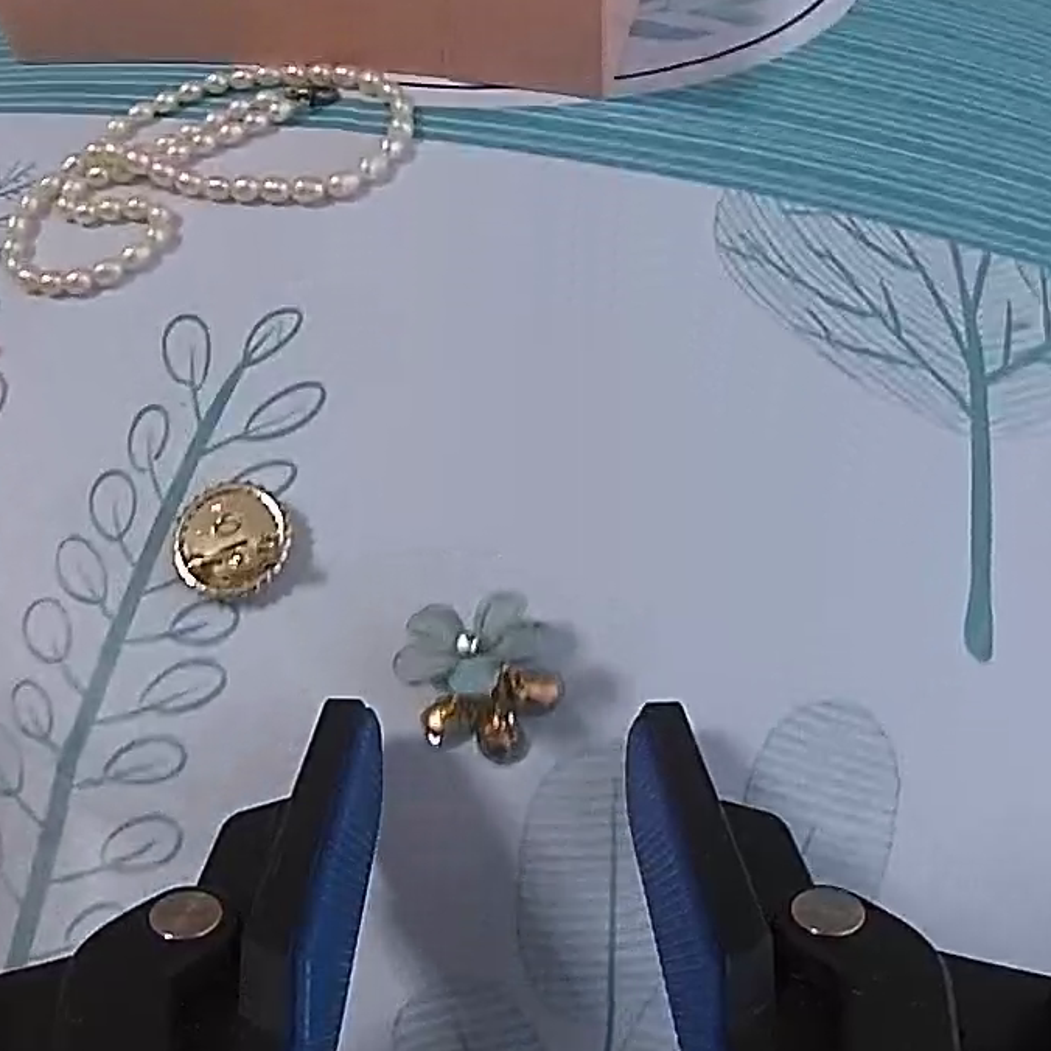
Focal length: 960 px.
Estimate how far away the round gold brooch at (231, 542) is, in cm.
14.8
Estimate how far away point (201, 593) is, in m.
0.146
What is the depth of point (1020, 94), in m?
0.193
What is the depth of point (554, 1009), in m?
0.116
